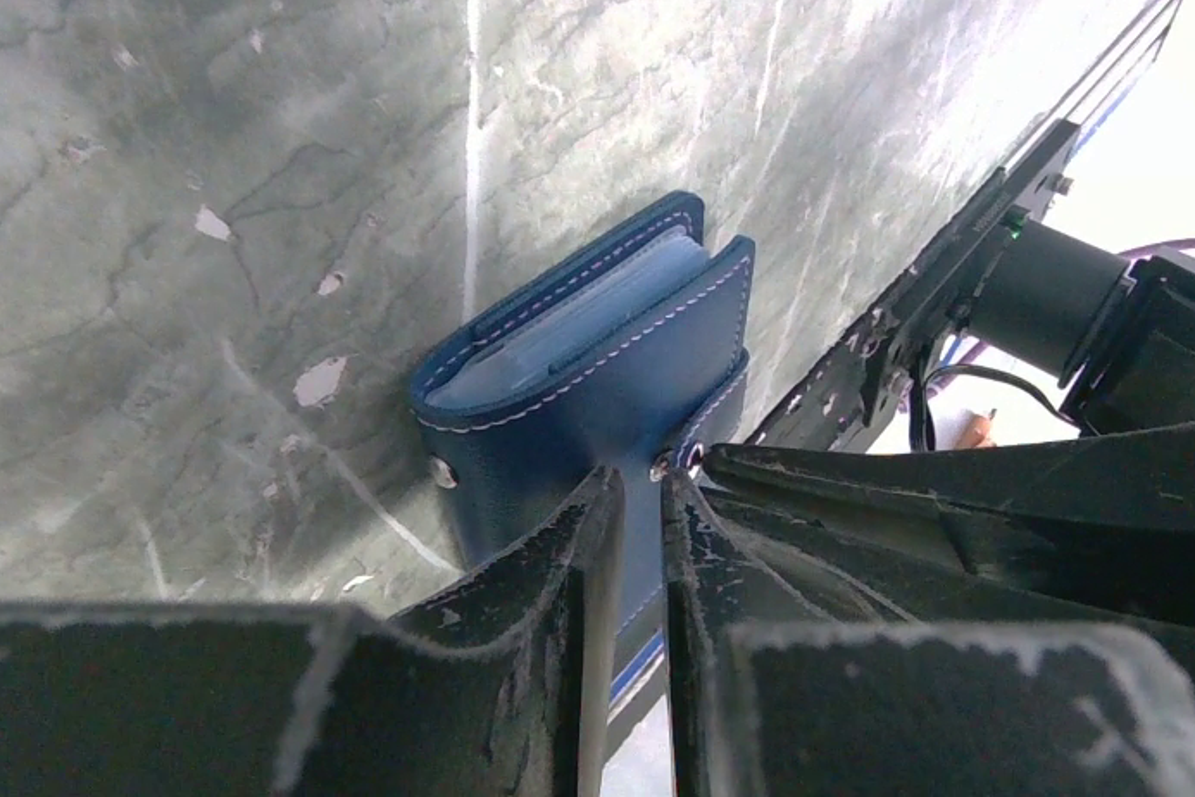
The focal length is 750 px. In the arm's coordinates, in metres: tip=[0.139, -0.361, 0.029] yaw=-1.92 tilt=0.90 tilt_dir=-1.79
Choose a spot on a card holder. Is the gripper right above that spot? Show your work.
Card holder: pixel (628, 404)
Spot straight below the gripper: (555, 418)
Offset right in the image ≈ 0.002 m
Offset up in the image ≈ 0.016 m
Image right, in the arm's axes = (cos(yaw), sin(yaw)) = (cos(-1.92), sin(-1.92)) = (-0.342, -0.940)
Image up, in the arm's axes = (-sin(yaw), cos(yaw)) = (0.940, -0.342)
Move = offset right × image right + offset up × image up = 0.002 × (-0.342, -0.940) + 0.016 × (0.940, -0.342) = (0.014, -0.007) m
Target = tip + move = (0.139, -0.361) + (0.014, -0.007) = (0.153, -0.368) m
Length of the move = √(0.014² + (-0.007)²) = 0.016 m
Lined up (within 0.02 m)? 0.016 < 0.02, so yes
